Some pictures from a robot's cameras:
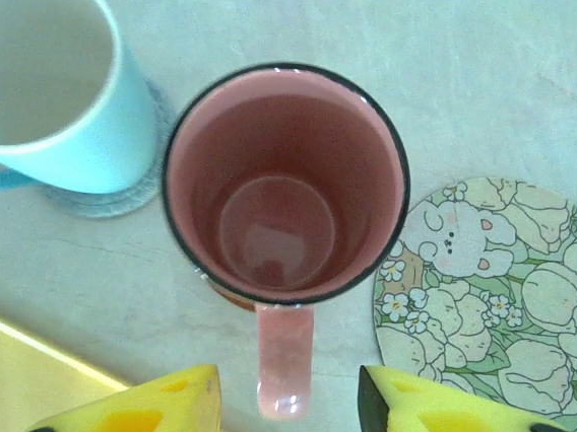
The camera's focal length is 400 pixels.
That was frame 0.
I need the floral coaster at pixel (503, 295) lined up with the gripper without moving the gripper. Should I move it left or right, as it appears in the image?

Left.

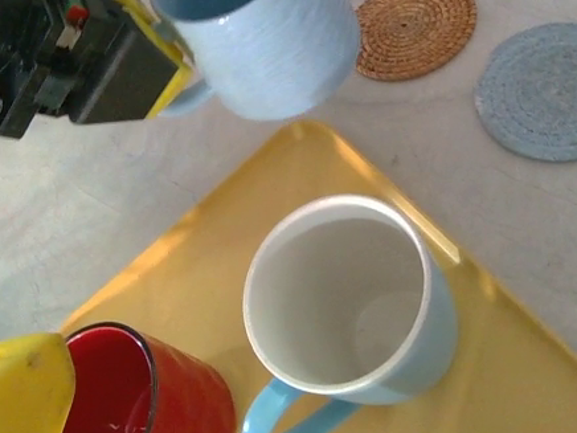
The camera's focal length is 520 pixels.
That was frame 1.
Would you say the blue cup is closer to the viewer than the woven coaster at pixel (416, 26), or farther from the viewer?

Closer.

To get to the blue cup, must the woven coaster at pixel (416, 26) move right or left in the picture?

Left.

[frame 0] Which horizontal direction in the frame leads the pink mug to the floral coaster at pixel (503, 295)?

Right.

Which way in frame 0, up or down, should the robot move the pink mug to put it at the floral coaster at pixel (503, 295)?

Down.

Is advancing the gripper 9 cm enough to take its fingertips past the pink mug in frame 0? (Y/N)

N.

